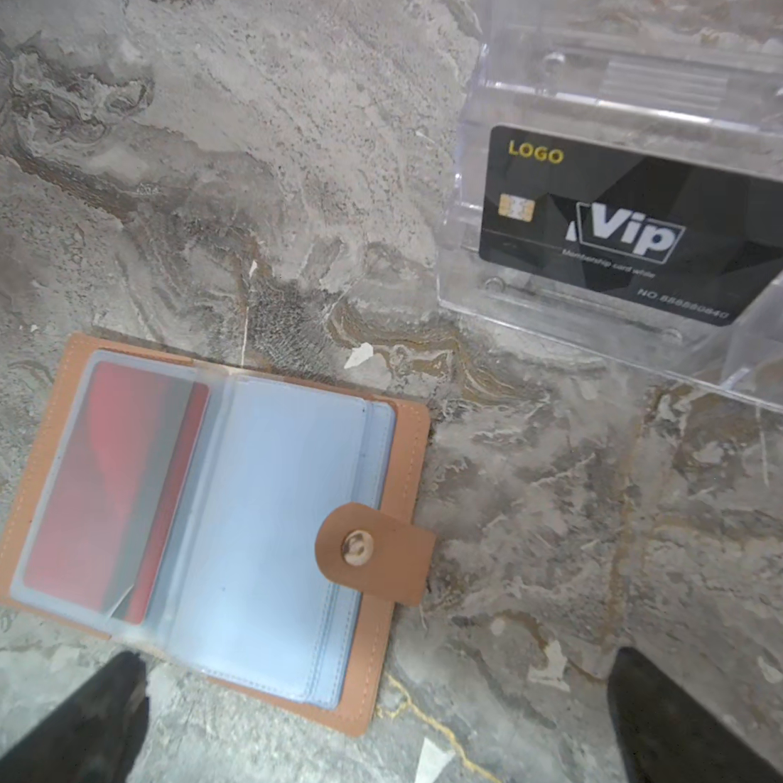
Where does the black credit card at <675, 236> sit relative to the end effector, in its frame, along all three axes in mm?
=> 86 to the right, then 67 up, then 84 forward
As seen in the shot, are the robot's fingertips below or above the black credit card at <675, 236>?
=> below
